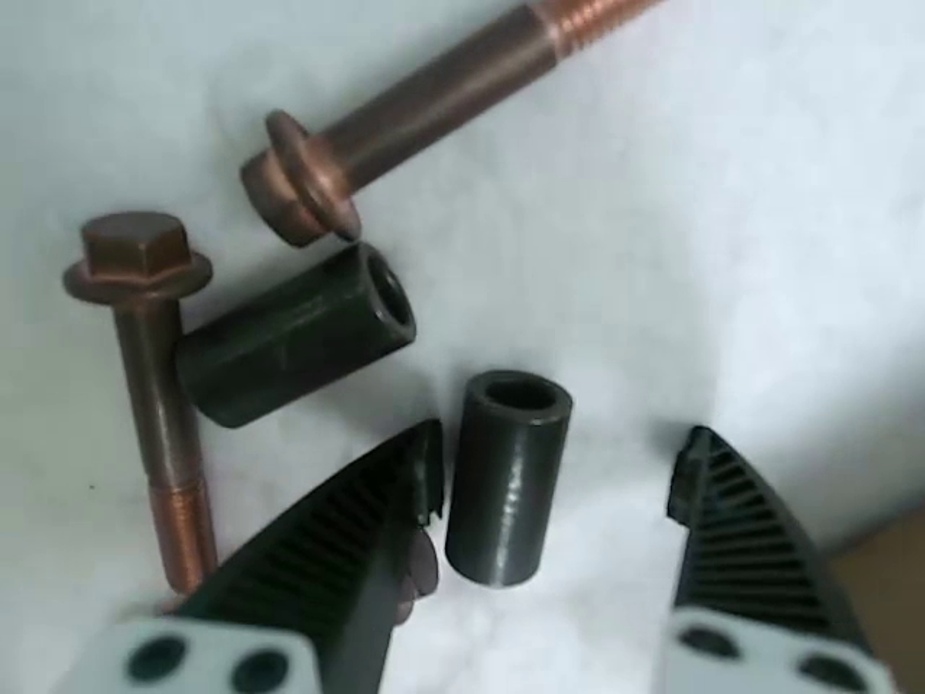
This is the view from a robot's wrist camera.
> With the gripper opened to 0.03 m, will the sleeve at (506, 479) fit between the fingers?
yes
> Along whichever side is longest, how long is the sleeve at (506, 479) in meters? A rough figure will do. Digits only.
0.04
